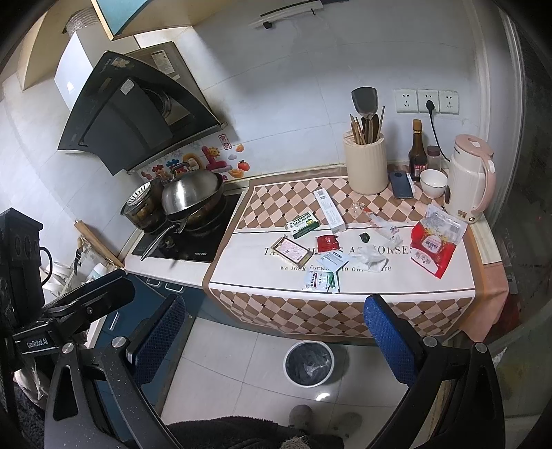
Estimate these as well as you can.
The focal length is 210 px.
Question: How far away from the viewer does the spot at (x=310, y=222) sit?
1) 23.9cm
2) 47.3cm
3) 12.0cm
Answer: 2

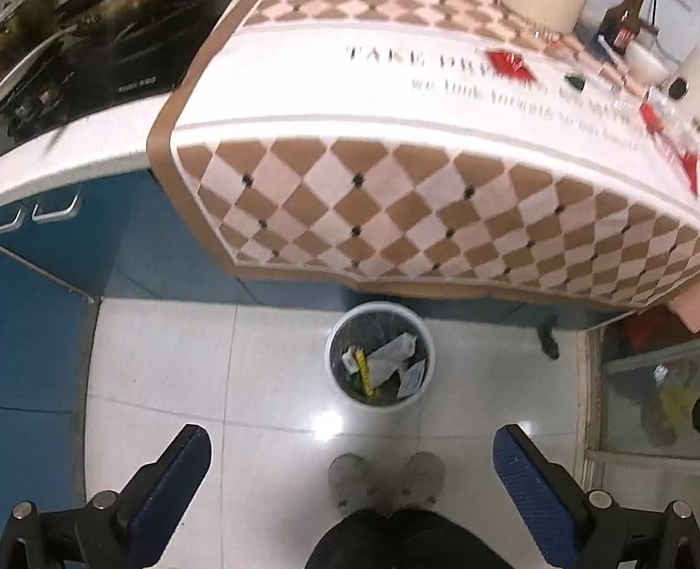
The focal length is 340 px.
Question: How far away from the viewer does the spot at (x=583, y=438) sit?
1) 31.1cm
2) 52.4cm
3) 88.5cm
Answer: 3

